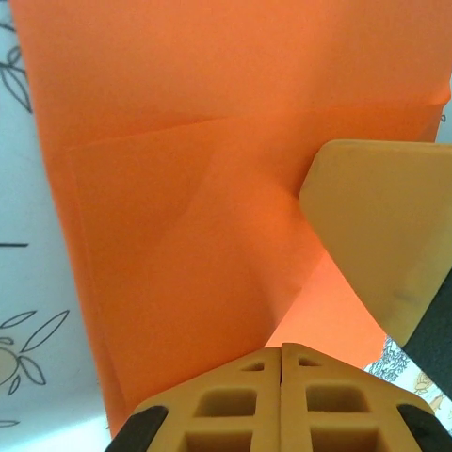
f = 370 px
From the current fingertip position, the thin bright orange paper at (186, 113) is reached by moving 1.7 cm to the left, 6.1 cm up and 0.2 cm back.
